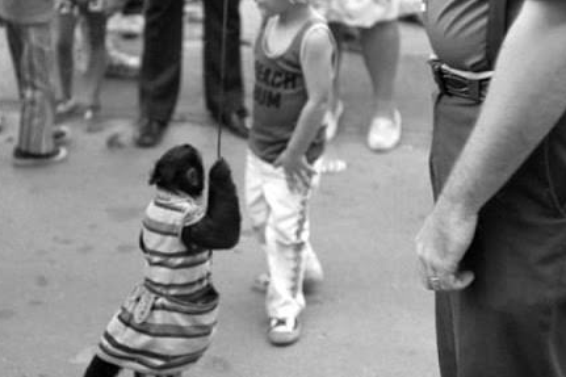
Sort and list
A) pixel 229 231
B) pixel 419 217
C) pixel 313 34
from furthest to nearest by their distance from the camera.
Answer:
1. pixel 419 217
2. pixel 313 34
3. pixel 229 231

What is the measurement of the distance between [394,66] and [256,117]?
185 cm

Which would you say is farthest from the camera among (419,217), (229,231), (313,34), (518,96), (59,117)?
(59,117)

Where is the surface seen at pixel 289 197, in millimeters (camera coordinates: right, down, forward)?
(22, 31, 3699)

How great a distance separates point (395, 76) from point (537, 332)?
12.8 feet

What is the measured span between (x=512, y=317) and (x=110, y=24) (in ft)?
16.5

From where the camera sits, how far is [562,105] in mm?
1838

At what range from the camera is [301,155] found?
356 cm

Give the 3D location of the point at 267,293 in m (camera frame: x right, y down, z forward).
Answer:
(-0.06, 0.38, 4.02)

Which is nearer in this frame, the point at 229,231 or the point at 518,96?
the point at 518,96

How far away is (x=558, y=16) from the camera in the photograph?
1.78 m

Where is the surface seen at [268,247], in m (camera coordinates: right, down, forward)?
(-0.05, 0.20, 3.78)

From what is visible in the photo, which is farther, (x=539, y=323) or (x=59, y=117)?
(x=59, y=117)

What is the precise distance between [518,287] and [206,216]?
1086 millimetres

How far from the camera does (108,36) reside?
6.55m

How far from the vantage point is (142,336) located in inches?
118

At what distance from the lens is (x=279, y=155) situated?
3700 millimetres

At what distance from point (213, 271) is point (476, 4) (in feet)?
7.86

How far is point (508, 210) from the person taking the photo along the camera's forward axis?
2.03 meters

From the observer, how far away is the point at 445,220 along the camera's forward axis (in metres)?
2.01

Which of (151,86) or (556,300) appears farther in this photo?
(151,86)

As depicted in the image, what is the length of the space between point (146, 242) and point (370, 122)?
8.73ft

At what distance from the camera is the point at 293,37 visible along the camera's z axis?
3576mm
